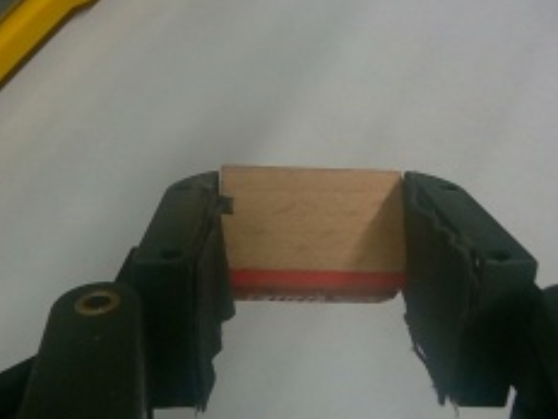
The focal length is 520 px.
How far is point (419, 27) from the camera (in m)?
0.27
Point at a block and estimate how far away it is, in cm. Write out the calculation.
Pixel: (311, 227)
Edge pixels: (312, 169), (312, 299)
Apparent span = 299 - 169 = 130 px
Real span ≈ 2.7 cm
Depth = focal length × real span / apparent span = 520 × 2.7 / 130 = 10.8 cm
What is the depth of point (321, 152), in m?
0.24
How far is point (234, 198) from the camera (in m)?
0.10
